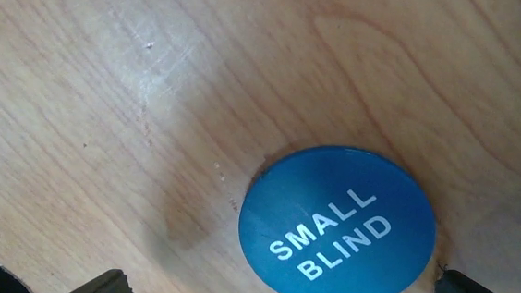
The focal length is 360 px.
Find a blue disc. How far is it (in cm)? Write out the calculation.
Location: (337, 225)
Edges: (237, 228), (437, 228)
Apparent span = 437 - 237 = 200 px
Physical span: about 4.9 cm
Distance from the camera = focal length * physical span / apparent span = 360 * 4.9 / 200 = 8.8 cm
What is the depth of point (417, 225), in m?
0.087
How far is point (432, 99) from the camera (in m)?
0.077
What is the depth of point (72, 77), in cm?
8.5
